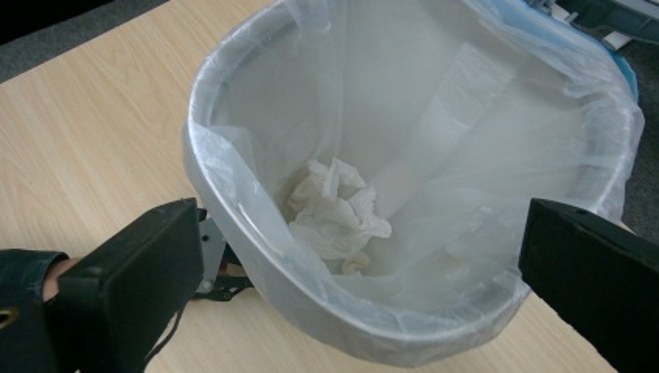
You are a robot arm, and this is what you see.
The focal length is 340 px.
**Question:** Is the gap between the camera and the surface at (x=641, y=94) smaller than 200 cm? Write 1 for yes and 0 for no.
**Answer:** 1

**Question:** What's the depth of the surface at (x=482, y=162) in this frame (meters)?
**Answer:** 0.254 m.

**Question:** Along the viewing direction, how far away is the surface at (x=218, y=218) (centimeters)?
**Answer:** 15.3 cm.

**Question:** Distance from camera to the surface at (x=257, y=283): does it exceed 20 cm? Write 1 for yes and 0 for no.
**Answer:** 0

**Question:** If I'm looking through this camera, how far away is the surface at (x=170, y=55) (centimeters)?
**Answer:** 47.0 cm.

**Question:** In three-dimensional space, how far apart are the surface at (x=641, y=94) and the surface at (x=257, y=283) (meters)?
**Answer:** 1.601 m.

